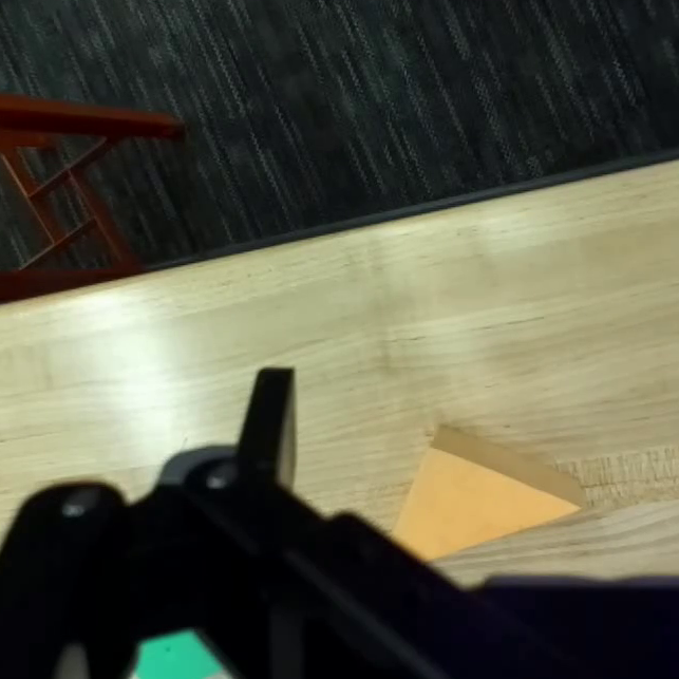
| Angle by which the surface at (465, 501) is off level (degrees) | 0 |
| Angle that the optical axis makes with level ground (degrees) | 72 |
